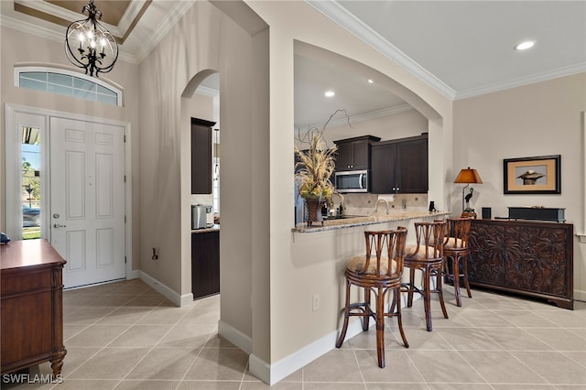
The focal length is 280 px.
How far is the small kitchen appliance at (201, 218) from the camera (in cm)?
351.4
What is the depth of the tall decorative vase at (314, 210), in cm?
220.5
